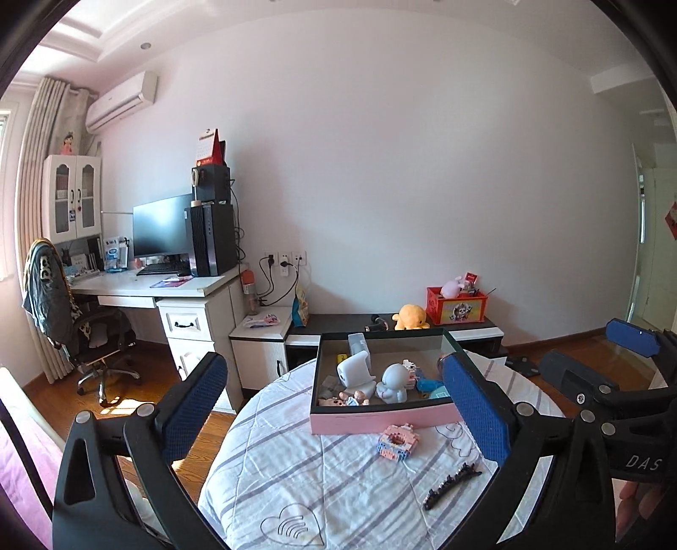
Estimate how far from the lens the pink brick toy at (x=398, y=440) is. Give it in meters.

About 0.309m.

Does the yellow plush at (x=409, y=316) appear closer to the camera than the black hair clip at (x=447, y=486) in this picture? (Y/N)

N

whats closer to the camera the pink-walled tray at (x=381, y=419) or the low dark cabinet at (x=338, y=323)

The pink-walled tray is the nearer one.

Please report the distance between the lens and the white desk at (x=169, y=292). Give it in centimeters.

About 104.9cm from the camera.

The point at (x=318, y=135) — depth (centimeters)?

It's 136.8cm away.

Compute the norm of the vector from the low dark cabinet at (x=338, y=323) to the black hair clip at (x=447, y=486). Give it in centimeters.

About 125.5cm.

